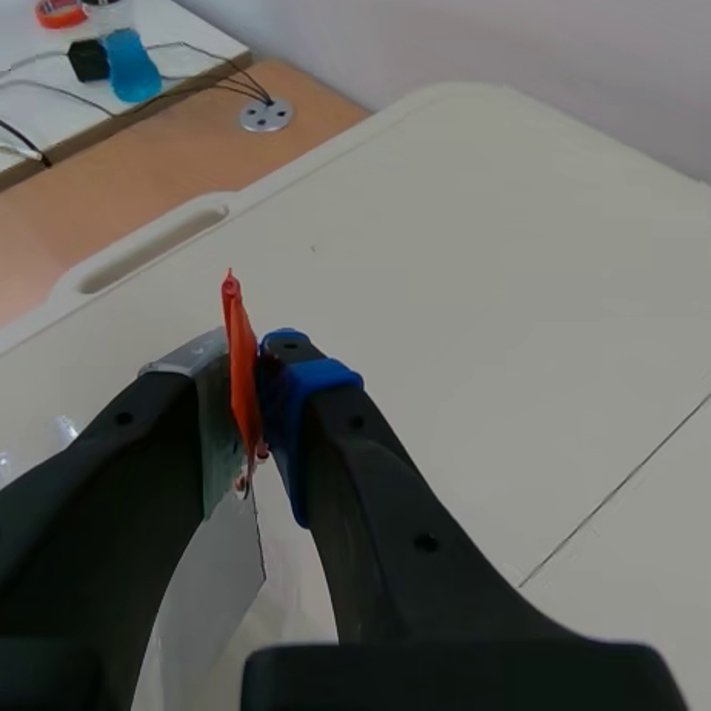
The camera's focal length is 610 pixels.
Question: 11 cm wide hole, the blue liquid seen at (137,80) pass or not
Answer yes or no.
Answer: yes

